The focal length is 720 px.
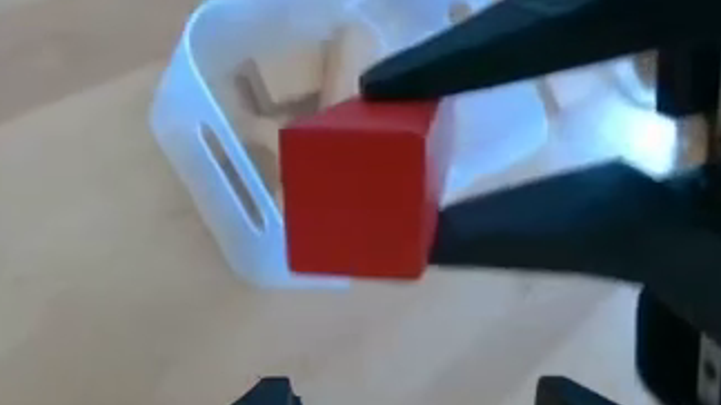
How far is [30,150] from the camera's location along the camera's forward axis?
339 mm

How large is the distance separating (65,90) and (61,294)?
10.2 centimetres

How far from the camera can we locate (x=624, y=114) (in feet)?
2.095

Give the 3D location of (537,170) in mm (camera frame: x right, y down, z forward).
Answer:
(132, -23, 552)

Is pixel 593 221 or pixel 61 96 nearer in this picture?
pixel 593 221

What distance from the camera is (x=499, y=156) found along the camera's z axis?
44.7 centimetres

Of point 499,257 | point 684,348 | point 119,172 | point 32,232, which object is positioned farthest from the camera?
point 119,172

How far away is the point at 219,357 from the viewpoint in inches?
14.46

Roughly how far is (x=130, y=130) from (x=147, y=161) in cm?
1.8

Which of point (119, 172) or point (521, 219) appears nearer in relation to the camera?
point (521, 219)

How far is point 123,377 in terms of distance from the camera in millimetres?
336

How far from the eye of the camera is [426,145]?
0.126 m

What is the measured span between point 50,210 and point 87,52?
3.36 inches

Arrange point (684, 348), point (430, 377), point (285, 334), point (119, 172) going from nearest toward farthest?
point (684, 348) < point (119, 172) < point (285, 334) < point (430, 377)

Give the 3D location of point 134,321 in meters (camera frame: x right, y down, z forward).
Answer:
(-0.111, 0.058, 0.347)

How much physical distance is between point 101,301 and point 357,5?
0.819 ft

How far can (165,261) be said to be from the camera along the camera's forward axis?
1.194 ft

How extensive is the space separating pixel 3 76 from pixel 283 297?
17.7 cm

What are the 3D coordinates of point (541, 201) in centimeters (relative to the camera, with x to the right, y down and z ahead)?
(4.3, 0.0, 17.3)

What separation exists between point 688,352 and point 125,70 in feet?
0.971

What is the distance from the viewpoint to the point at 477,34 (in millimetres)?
147

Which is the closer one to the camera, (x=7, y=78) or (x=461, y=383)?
(x=7, y=78)

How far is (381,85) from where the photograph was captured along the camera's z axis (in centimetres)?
15.1
